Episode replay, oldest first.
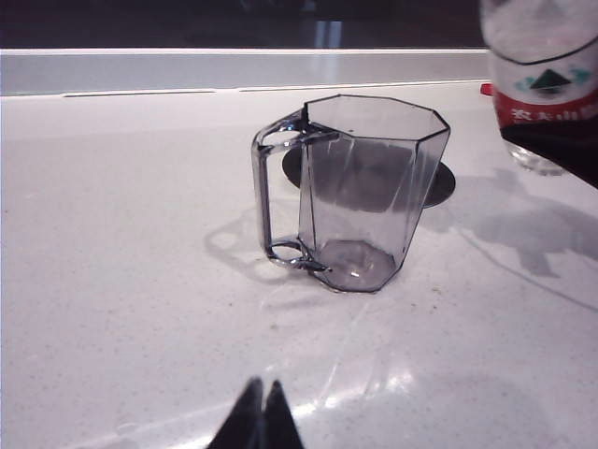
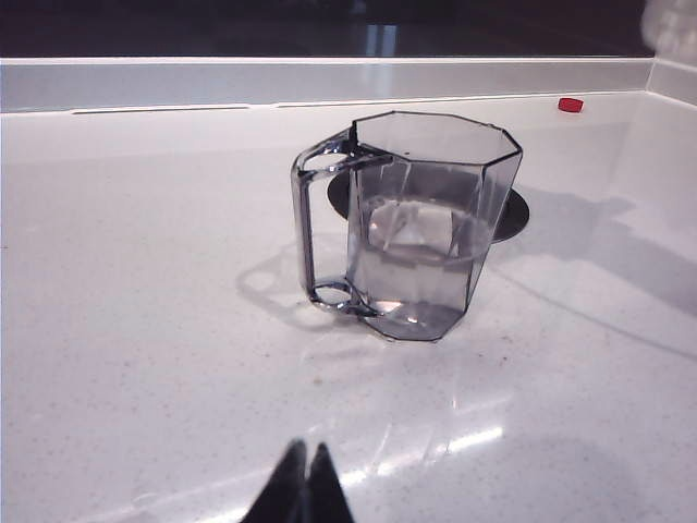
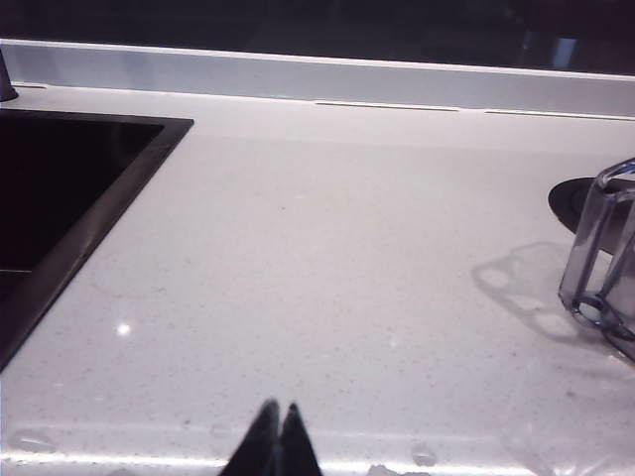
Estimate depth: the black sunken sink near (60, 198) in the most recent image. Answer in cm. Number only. 35.3
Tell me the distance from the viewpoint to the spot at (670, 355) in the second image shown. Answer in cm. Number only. 26.7
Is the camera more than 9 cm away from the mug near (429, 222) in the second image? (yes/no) yes
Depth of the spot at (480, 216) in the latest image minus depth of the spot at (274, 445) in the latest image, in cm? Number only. 17.7
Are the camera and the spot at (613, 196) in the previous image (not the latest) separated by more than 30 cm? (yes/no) yes
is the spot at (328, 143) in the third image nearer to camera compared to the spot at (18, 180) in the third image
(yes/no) no
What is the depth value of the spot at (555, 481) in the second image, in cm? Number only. 19.6
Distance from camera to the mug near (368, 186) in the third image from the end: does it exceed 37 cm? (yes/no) no
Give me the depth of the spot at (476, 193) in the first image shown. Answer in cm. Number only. 39.2
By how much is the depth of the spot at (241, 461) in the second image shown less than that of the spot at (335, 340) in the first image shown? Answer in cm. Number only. 3.3
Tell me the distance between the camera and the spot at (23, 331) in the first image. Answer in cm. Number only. 21.8
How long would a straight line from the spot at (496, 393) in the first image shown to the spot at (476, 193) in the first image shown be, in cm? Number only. 22.6
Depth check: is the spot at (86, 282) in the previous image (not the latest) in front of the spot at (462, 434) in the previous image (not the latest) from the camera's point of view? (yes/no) no
